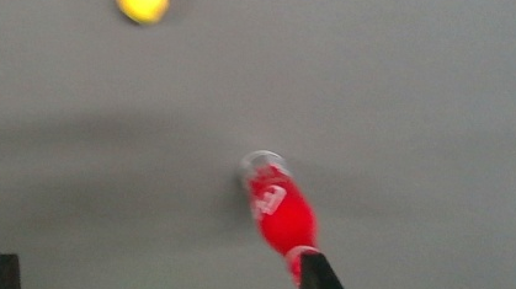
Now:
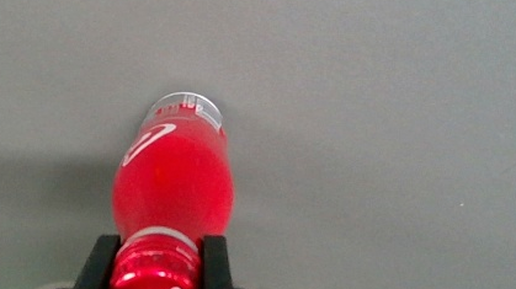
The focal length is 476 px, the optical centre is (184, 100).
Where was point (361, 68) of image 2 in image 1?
[340, 115]
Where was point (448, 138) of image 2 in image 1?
[397, 147]
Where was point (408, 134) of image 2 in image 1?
[372, 149]
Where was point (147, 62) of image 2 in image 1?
[213, 132]
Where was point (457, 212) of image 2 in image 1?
[408, 188]
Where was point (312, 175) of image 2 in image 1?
[318, 181]
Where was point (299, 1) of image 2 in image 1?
[299, 84]
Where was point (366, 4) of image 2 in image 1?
[338, 79]
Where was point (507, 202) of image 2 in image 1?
[437, 178]
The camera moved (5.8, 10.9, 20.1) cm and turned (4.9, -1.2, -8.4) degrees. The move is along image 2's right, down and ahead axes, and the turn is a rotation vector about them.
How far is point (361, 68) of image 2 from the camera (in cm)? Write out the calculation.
Match in image 1: (340, 115)
Lens distortion: small
Without the rotation = (340, 115) rotated by (-4.9, 1.2, 8.4) degrees = (346, 180)
Shift in y = 180 - 68 = 112 px
Pixels from centre = 180 - 100 = 80 px
Depth = (focal length * move down - pixels from centre * move ahead) / shift = (476 * 10.9 - 80 * 20.1) / 112 = (5188.4 - 1608) / 112 = 3580.4 / 112 = 32.0 cm
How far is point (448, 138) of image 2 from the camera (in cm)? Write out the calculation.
Match in image 1: (397, 147)
Lens distortion: small
Without the rotation = (397, 147) rotated by (-4.9, 1.2, 8.4) degrees = (400, 221)
Shift in y = 221 - 138 = 83 px
Pixels from centre = 221 - 100 = 121 px
Depth = (focal length * move down - pixels from centre * move ahead) / shift = (476 * 10.9 - 121 * 20.1) / 83 = (5188.4 - 2432.1) / 83 = 2756.3 / 83 = 33.2 cm
